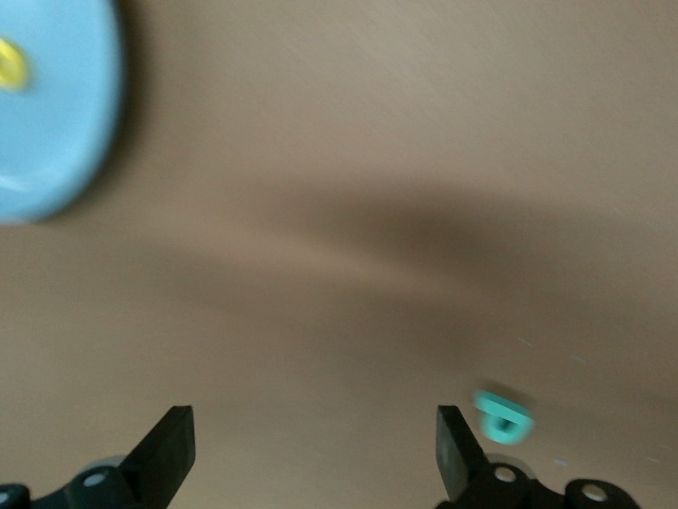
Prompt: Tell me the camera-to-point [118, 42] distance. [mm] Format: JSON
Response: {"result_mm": 215}

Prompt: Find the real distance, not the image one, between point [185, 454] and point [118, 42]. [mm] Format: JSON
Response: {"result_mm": 206}

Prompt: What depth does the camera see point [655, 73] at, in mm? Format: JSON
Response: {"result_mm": 181}

